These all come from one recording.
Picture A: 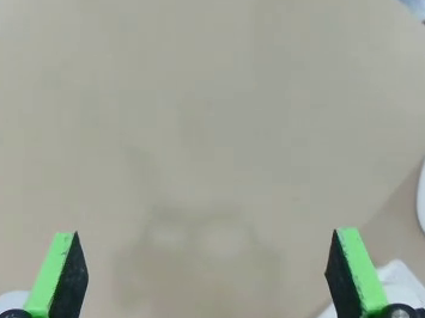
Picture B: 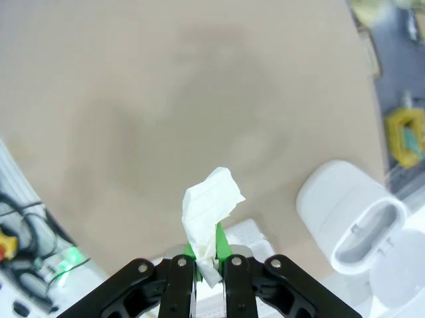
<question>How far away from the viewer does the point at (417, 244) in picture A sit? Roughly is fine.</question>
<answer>0.44m</answer>
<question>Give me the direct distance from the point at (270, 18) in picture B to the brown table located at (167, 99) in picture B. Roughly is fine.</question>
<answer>0.18m</answer>
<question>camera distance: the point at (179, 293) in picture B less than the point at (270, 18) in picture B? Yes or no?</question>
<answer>yes</answer>
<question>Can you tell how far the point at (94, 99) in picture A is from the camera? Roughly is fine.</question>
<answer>0.45m</answer>
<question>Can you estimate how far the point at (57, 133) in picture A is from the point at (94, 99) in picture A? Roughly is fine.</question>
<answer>0.05m</answer>
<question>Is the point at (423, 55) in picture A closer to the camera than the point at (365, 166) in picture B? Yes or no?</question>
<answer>no</answer>
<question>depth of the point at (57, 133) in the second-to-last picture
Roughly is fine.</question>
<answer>0.44m</answer>
